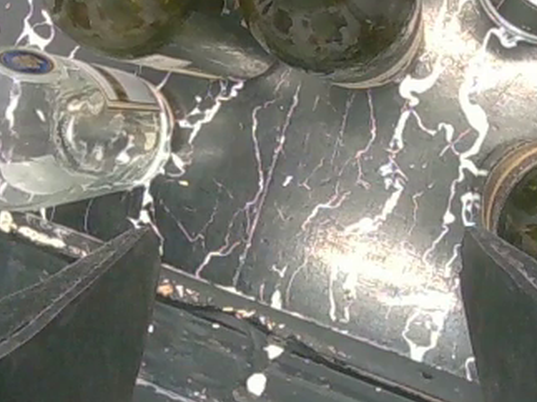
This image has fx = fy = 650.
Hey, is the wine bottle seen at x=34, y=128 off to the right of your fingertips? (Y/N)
N
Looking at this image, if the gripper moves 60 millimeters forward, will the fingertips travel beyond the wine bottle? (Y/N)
N
